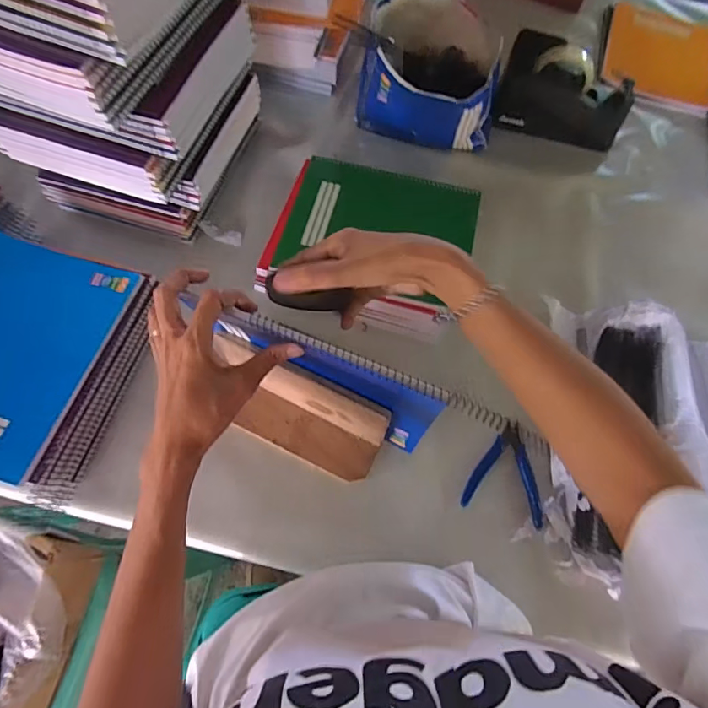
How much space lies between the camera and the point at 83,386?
503 millimetres

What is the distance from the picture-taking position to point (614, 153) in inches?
28.95

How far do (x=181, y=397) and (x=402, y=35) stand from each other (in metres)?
0.677

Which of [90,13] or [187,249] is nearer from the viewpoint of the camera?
[90,13]

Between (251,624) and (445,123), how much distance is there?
65.5 cm

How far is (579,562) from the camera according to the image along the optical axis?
50.1 centimetres

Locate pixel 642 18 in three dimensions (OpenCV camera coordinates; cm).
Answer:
(53.7, -62.5, 84.0)

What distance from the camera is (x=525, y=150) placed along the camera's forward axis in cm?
72.2

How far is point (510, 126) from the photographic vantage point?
0.740 metres

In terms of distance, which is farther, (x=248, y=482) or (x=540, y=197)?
(x=540, y=197)

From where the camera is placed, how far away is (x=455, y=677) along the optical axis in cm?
26.0

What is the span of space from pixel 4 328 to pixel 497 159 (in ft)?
2.295

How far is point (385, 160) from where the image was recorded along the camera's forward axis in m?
0.692

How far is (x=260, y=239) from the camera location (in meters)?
0.648

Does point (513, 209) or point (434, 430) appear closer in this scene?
point (434, 430)

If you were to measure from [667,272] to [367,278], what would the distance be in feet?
1.583

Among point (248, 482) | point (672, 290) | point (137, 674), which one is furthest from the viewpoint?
point (672, 290)

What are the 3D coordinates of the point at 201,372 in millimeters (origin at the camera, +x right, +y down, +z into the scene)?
(-118, 14, 368)

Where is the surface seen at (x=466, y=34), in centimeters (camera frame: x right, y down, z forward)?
(18.0, -51.5, 73.3)

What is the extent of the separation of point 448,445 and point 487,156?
1.471ft

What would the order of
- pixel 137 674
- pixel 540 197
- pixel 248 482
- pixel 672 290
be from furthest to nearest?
pixel 540 197, pixel 672 290, pixel 248 482, pixel 137 674

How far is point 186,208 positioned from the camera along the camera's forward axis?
0.582 meters

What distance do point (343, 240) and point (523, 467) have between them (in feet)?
1.105
